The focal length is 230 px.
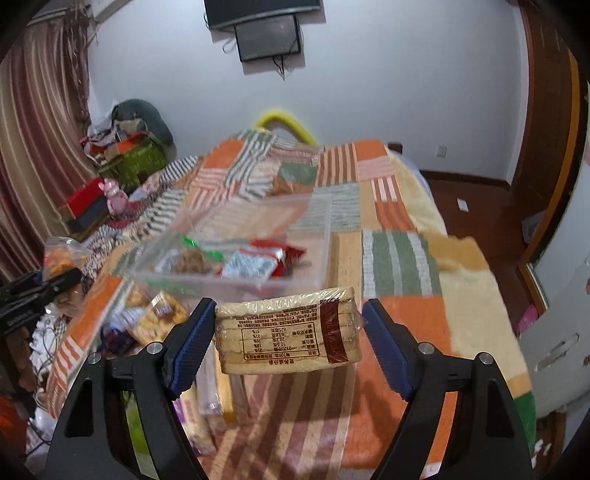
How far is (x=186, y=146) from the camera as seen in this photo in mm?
1620

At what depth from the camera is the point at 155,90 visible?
1264 millimetres

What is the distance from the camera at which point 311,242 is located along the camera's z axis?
34.7 cm

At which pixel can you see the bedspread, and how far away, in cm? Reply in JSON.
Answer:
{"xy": [424, 320], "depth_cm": 20.7}

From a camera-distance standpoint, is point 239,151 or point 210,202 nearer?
point 210,202

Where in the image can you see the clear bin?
(240,280)

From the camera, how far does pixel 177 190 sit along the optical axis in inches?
27.19

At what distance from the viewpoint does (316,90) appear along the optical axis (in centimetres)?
126.0

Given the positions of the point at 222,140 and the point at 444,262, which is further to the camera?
the point at 222,140

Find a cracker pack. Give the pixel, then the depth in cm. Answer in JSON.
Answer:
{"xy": [288, 332], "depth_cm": 9.6}

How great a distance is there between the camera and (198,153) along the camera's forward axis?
1666 millimetres

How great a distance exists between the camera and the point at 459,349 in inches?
6.66

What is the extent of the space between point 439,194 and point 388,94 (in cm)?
80.6

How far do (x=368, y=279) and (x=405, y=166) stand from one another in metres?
0.464

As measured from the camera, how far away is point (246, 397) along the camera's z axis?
18.1cm

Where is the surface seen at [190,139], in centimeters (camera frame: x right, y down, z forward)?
(-79.5, -85.5, 158.2)

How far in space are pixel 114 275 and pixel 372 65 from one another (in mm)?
1691

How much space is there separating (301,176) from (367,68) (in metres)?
1.158

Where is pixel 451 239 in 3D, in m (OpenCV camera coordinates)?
(0.273, -0.010, 0.311)

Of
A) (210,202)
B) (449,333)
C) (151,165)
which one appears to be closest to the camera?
(449,333)
